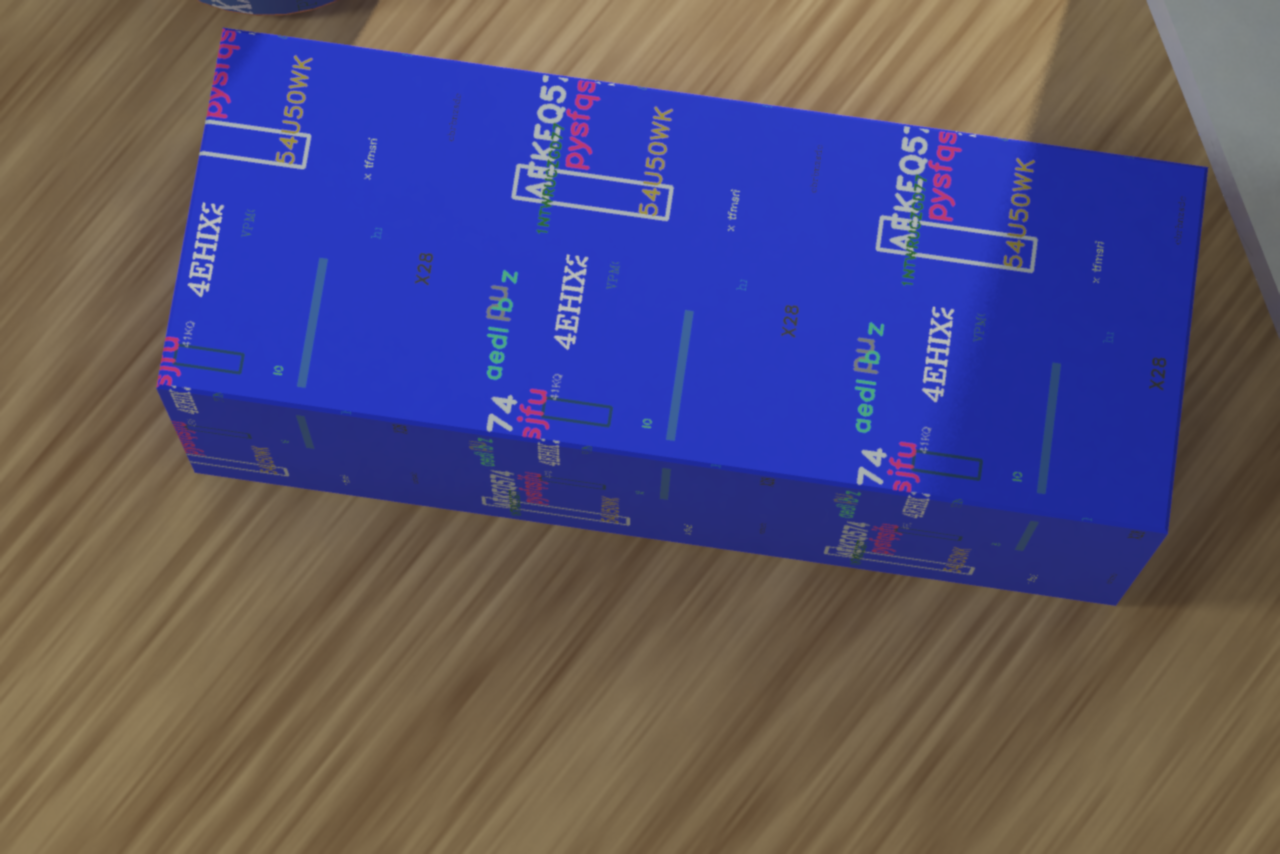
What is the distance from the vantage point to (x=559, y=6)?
801 mm

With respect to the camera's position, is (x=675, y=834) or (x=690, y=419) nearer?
(x=690, y=419)

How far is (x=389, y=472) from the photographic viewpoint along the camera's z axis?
745mm

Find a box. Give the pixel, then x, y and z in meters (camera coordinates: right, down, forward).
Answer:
[684, 317], at (0.009, -0.022, 0.708)

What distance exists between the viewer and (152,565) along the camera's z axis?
768mm

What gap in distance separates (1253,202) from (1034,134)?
5.2 centimetres

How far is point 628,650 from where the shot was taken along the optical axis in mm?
765

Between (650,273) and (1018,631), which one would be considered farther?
(1018,631)

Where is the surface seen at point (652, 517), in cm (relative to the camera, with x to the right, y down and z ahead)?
(0.3, 1.9, 75.0)

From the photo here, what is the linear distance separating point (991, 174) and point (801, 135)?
0.039m

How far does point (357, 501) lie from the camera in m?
0.772

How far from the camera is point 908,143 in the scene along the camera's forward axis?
2.354 feet

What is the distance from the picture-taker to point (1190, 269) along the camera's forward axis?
71.2 centimetres

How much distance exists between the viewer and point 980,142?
0.718 m

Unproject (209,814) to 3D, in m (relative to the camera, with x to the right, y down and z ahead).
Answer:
(-0.092, 0.082, 0.755)

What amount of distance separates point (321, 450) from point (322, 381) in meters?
0.034

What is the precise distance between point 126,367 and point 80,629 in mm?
59

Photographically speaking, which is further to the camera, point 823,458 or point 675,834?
point 675,834
